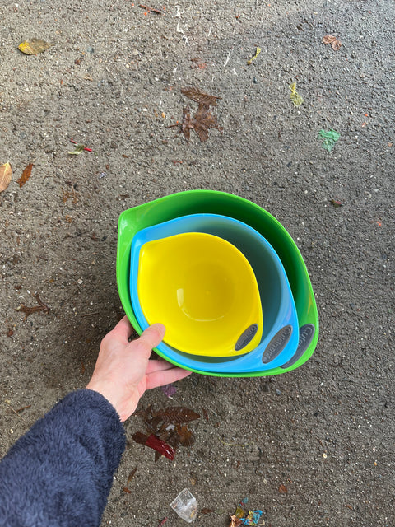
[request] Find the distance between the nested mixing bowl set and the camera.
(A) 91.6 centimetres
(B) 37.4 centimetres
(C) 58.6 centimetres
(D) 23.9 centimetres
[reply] C
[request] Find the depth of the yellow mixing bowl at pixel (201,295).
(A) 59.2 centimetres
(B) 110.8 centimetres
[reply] A
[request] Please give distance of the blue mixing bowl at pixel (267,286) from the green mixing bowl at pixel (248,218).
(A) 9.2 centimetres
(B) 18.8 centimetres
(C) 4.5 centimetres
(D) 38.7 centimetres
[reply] A
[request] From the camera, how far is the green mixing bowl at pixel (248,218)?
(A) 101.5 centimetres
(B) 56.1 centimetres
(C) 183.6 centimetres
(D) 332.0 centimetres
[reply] B
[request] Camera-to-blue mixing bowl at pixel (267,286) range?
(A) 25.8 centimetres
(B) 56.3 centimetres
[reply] B
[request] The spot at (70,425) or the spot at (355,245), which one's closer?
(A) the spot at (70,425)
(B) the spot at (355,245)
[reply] A
